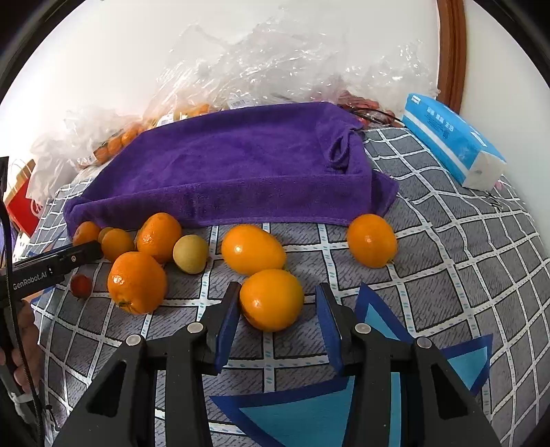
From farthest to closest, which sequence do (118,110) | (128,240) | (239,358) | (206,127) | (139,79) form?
(118,110), (139,79), (206,127), (128,240), (239,358)

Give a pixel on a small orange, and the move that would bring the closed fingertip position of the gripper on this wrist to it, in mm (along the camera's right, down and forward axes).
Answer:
(271, 299), offset (-5, -5, -31)

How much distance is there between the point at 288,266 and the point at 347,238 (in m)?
0.043

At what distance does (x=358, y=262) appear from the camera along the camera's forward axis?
133 mm

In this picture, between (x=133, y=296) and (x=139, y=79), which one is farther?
(x=139, y=79)

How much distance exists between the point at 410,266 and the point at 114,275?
192mm

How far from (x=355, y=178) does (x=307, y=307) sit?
9.1 cm

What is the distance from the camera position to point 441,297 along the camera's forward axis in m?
0.101

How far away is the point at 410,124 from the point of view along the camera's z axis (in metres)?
0.236

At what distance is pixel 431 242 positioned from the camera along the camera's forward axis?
125mm

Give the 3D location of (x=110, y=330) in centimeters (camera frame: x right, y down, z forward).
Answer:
(-12.5, 7.2, 10.7)

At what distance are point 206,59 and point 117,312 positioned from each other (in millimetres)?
428

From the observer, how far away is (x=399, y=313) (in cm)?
10.5

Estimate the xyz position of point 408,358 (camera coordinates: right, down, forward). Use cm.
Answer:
(4.8, 4.6, 5.7)

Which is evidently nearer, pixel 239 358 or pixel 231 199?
pixel 239 358

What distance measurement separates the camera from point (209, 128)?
0.291 metres

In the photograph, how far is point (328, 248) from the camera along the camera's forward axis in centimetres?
14.4

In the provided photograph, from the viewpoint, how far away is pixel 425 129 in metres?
0.207
